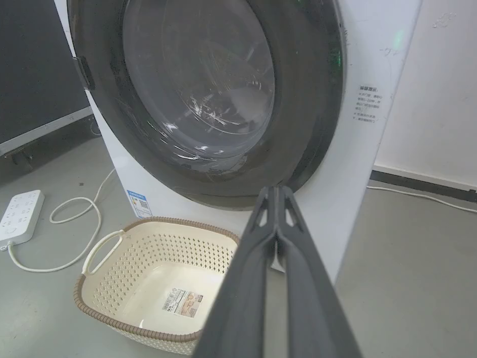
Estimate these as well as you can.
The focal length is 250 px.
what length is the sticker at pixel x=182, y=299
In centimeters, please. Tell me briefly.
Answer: From one end to the other, the sticker at pixel x=182, y=299 is roughly 8.2 centimetres.
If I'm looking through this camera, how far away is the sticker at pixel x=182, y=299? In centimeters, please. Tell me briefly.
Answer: From where the picture was taken, the sticker at pixel x=182, y=299 is about 58.0 centimetres away.
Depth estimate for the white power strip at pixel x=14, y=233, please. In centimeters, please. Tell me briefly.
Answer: The distance from the camera to the white power strip at pixel x=14, y=233 is 70.7 centimetres.
